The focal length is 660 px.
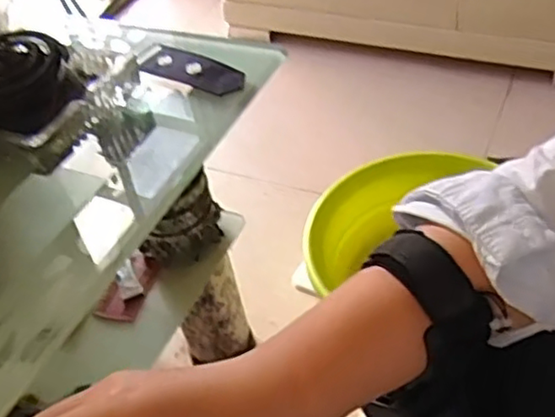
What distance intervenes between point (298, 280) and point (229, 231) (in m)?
0.21

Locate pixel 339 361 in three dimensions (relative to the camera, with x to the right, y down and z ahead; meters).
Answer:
(0.027, 0.065, 0.284)

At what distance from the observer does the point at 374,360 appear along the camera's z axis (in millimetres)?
289

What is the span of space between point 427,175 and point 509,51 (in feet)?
1.35

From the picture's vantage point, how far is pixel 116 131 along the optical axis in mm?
631

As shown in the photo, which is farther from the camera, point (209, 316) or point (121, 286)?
point (209, 316)

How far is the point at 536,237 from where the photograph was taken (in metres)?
0.28

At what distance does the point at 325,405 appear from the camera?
283 millimetres

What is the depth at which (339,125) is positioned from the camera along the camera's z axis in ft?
4.03

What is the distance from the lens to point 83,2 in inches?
68.19

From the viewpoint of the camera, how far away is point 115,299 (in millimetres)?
712

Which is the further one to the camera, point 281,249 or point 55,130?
point 281,249

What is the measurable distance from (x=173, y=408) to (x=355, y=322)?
0.08 meters

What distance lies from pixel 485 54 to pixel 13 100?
2.986 feet

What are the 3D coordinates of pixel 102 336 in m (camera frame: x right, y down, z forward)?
(-0.178, 0.130, 0.693)

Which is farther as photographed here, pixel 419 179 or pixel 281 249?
pixel 281 249

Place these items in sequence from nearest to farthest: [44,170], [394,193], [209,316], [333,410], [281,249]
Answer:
[333,410] → [44,170] → [209,316] → [394,193] → [281,249]

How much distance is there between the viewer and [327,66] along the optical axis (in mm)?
1254

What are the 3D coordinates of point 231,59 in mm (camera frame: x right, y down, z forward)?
(-47, -152, 670)

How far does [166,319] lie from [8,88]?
0.935 feet

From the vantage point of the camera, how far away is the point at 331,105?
4.024ft

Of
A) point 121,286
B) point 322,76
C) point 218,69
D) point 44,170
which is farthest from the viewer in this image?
point 322,76

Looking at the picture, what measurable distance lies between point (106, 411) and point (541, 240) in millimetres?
191
